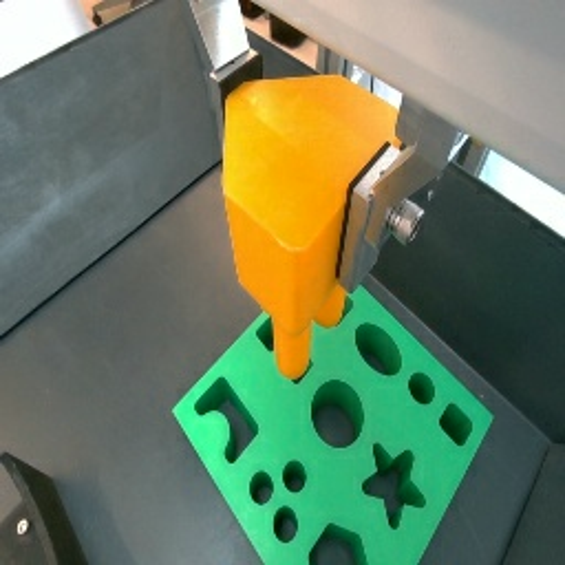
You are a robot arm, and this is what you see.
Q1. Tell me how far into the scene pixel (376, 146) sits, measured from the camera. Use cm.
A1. 11.9 cm

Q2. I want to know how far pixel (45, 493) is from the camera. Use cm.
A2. 33.2 cm

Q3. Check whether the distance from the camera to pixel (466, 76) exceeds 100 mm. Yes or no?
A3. No

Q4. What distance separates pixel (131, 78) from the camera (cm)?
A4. 46.8 cm

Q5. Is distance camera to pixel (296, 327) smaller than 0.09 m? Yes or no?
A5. No

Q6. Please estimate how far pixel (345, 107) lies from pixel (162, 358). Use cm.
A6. 36.1 cm

